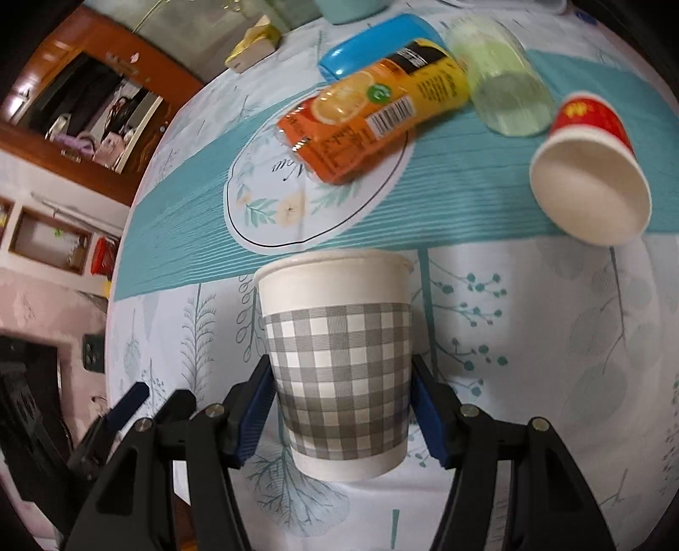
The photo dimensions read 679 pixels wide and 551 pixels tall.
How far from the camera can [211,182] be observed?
268mm

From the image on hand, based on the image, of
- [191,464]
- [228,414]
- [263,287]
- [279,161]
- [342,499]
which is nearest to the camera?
[191,464]

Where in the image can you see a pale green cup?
[505, 88]

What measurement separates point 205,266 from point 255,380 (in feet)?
0.591

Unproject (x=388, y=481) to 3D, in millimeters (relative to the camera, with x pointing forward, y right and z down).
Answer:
(121, 28, 112)

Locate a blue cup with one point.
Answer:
[378, 37]

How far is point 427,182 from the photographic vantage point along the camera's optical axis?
15.1 centimetres

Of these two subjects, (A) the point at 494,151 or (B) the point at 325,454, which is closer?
(B) the point at 325,454

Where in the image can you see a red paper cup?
[590, 169]

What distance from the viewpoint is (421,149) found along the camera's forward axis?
6.18 inches

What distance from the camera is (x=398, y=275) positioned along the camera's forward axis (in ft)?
0.317

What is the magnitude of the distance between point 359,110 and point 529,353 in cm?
16.4

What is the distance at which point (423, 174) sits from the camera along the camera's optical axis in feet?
0.500

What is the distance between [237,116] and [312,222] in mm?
267

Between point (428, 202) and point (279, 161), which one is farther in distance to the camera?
point (279, 161)

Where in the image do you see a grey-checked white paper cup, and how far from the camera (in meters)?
(339,360), 0.086 meters

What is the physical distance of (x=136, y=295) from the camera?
319 millimetres

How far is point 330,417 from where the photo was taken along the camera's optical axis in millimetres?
86

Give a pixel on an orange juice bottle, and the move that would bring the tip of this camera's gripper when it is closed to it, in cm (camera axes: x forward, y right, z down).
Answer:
(369,110), offset (-0.6, 1.6, -14.2)

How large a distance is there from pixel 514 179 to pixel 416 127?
0.084 meters

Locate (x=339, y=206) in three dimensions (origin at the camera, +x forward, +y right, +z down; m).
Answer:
(0.176, -0.001, -0.060)

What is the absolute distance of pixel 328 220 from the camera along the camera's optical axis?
177mm
